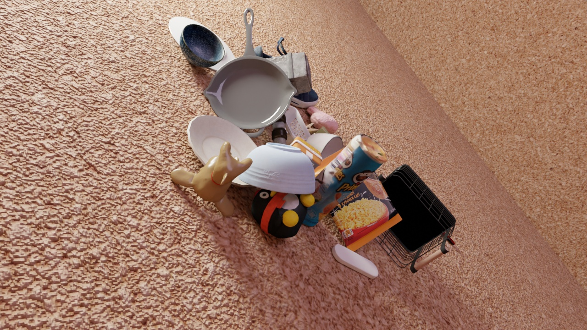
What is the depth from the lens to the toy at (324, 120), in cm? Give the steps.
Edge pixels: (306, 111), (338, 127)
Physical size parallel to the image plane ≈ 11.0 cm
Size in pixels = √((338 − 306)² + (127 − 111)²) = 36 px
Focal length ≈ 420 px
Distance from the camera = focal length × physical size / size in pixels = 420 × 11.0 / 36 = 128.3 cm
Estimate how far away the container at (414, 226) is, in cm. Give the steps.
Edge pixels: (383, 180), (445, 253)
Physical size parallel to the image plane ≈ 24.9 cm
Size in pixels = √((445 − 383)² + (253 − 180)²) = 96 px
Distance from the camera = focal length × physical size / size in pixels = 420 × 24.9 / 96 = 108.9 cm
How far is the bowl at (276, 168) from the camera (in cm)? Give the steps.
Edge pixels: (237, 176), (314, 191)
Physical size parallel to the image plane ≈ 14.8 cm
Size in pixels = √((314 − 237)² + (191 − 176)²) = 78 px
Distance from the camera = focal length × physical size / size in pixels = 420 × 14.8 / 78 = 79.7 cm
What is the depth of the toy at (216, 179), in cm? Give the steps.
Edge pixels: (172, 171), (233, 212)
Physical size parallel to the image plane ≈ 13.0 cm
Size in pixels = √((233 − 172)² + (212 − 171)²) = 73 px
Distance from the camera = focal length × physical size / size in pixels = 420 × 13.0 / 73 = 74.8 cm
